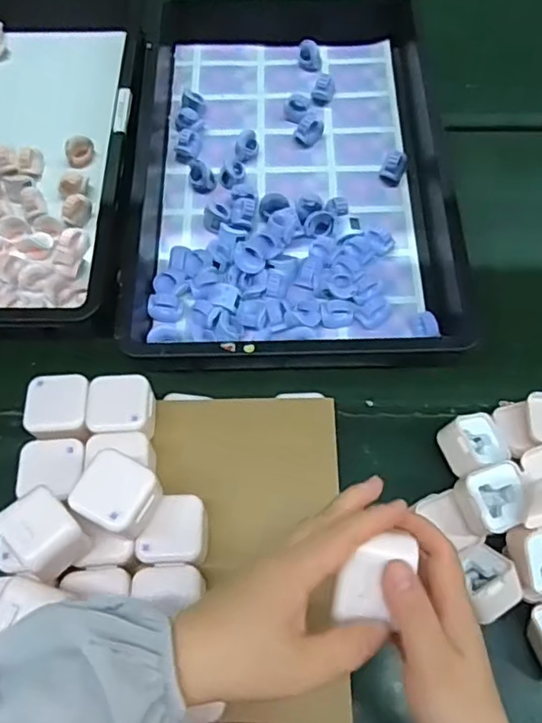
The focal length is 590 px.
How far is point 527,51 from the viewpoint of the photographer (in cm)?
86.3

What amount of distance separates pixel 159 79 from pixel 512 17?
52.8 centimetres

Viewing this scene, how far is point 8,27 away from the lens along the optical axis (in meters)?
0.870

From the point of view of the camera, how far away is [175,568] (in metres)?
0.465

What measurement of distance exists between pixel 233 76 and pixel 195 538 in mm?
664

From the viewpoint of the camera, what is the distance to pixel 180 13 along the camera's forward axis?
2.628 feet

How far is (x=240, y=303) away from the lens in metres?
0.659

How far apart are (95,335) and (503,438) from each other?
1.388ft

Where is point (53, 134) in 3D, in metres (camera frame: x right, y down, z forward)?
(-0.324, -0.339, 0.894)

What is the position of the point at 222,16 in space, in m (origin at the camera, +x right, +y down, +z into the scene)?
(-0.065, -0.465, 0.808)

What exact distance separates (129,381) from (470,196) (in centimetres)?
48.6

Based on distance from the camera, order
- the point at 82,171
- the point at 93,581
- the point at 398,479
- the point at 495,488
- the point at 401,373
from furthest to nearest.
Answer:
the point at 82,171 > the point at 401,373 > the point at 398,479 > the point at 495,488 > the point at 93,581

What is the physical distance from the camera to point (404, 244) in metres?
0.712

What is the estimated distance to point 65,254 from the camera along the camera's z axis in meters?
0.695

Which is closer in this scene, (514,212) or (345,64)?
(514,212)

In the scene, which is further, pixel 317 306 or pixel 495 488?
pixel 317 306

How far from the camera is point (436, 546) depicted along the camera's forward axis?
343 millimetres

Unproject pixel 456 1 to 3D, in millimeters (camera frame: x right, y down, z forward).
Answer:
(285, -554, 915)

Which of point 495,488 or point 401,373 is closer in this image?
point 495,488

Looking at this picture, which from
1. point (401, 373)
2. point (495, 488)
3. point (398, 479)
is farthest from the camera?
point (401, 373)

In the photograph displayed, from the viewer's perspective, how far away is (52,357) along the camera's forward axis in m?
0.623

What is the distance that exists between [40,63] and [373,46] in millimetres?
485

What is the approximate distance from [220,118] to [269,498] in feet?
1.747
